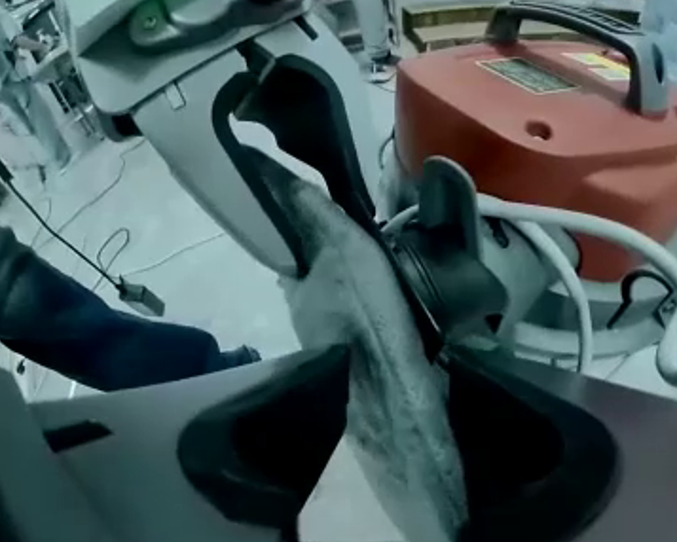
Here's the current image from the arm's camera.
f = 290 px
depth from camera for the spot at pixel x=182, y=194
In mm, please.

987 mm.

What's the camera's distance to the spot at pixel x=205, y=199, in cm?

11.2 cm.

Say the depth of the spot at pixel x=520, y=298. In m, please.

0.124 m.

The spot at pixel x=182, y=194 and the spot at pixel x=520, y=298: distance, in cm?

112.2 cm.

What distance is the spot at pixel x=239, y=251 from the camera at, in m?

0.755 m.

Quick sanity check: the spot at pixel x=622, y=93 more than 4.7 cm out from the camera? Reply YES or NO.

YES.

